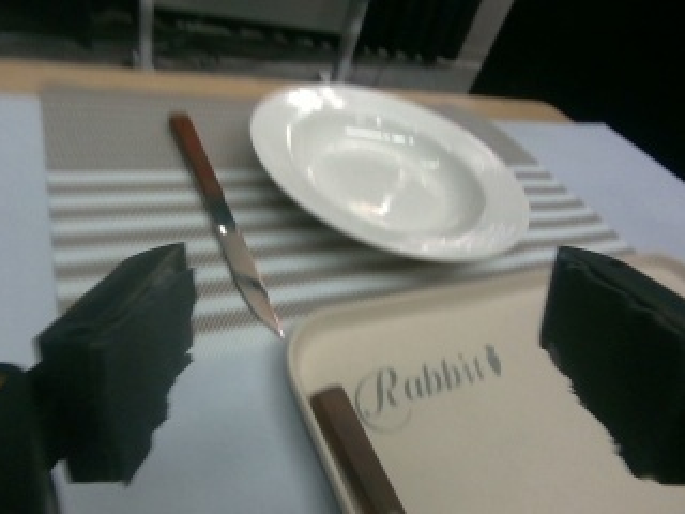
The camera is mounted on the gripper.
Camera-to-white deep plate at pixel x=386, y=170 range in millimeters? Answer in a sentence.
Relative to the camera, the white deep plate at pixel x=386, y=170 sits at a depth of 385 millimeters.
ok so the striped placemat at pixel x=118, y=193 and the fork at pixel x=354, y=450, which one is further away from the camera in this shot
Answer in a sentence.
Between the striped placemat at pixel x=118, y=193 and the fork at pixel x=354, y=450, the object deeper in the scene is the striped placemat.
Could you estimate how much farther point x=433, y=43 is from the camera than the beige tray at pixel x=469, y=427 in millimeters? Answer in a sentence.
Taking the beige tray at pixel x=469, y=427 as the reference, point x=433, y=43 is farther away by 2332 millimeters.
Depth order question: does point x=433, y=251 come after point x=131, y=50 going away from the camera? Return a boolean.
false
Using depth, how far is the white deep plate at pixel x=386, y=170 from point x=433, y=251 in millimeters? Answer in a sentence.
The white deep plate at pixel x=386, y=170 and point x=433, y=251 are 127 millimeters apart.
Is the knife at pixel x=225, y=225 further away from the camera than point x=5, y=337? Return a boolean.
true
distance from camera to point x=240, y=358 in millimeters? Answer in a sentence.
From the lens, point x=240, y=358 is about 227 millimeters away.
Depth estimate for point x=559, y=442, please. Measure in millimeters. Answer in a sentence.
The z-distance from the camera to point x=559, y=442 is 247 millimeters.
